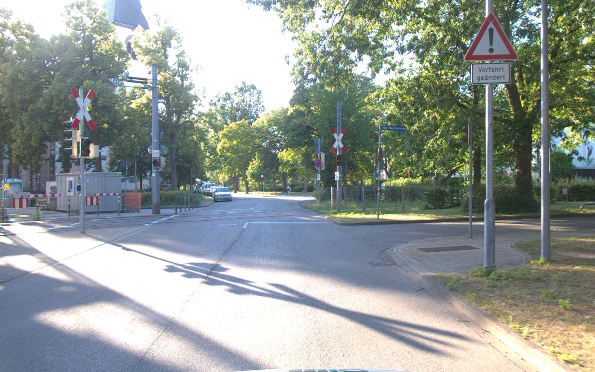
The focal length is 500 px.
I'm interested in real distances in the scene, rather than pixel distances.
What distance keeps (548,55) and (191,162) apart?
4949 centimetres

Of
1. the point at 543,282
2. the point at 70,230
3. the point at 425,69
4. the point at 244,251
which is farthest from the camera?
the point at 425,69

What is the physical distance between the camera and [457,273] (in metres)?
8.71

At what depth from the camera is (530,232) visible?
14.7m

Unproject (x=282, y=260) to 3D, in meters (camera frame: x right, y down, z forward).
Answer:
(-0.41, 1.56, 10.51)

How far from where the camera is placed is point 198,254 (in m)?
11.6

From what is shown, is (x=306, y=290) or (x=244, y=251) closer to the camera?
(x=306, y=290)

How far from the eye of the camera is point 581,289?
679cm

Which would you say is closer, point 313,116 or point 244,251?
point 244,251

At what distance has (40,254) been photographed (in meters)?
12.2

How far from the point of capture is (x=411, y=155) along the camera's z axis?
21074 mm

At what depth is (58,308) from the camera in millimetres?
6570

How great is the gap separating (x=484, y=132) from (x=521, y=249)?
9.40m

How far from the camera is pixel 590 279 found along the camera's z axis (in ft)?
24.2

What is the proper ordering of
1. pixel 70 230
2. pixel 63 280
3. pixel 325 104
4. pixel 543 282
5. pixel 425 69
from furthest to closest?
pixel 325 104
pixel 425 69
pixel 70 230
pixel 63 280
pixel 543 282

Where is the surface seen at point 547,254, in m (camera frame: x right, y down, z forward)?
(4.42, 1.22, 9.02)

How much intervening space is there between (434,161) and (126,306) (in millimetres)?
19609

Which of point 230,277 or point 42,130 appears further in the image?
point 42,130

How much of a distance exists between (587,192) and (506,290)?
34767 millimetres

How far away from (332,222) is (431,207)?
8408mm

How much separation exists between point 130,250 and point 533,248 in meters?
9.48

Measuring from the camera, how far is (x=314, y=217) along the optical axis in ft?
78.3

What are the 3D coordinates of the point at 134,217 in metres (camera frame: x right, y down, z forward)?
(-8.16, 1.62, 24.39)
